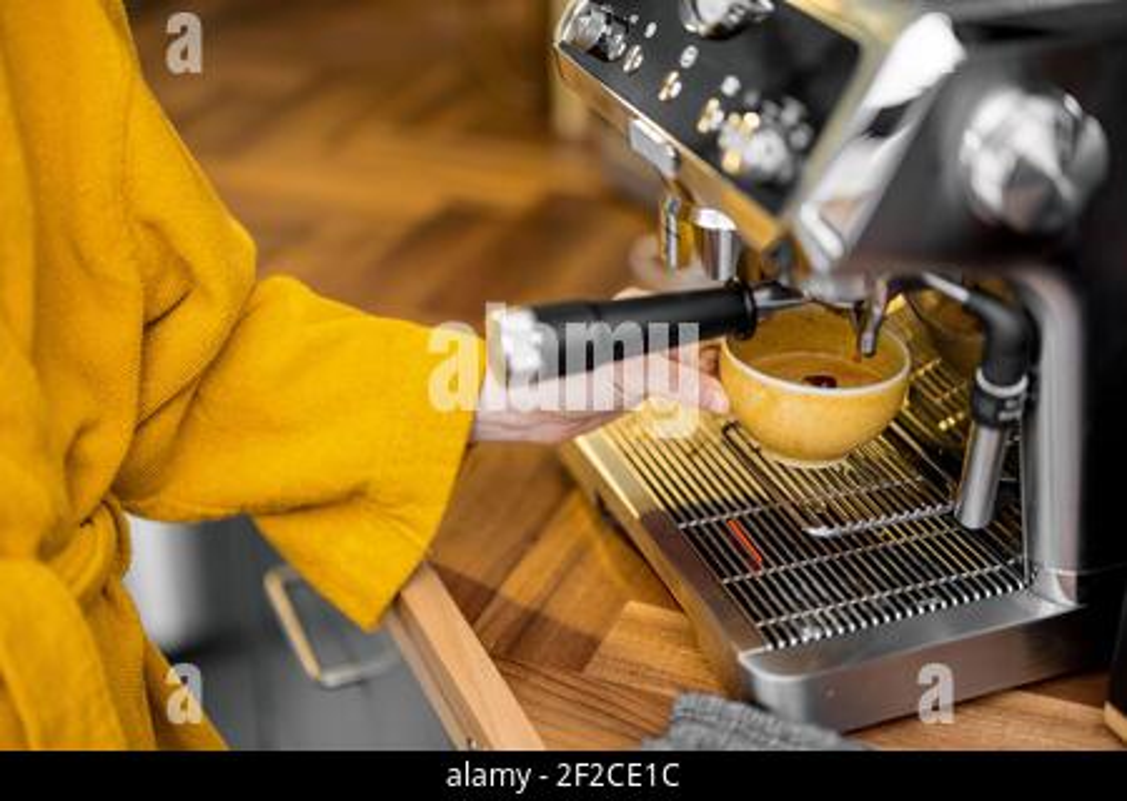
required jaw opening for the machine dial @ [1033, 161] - 0.065 metres
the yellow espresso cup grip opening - 0.095 metres
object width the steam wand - 0.025 metres
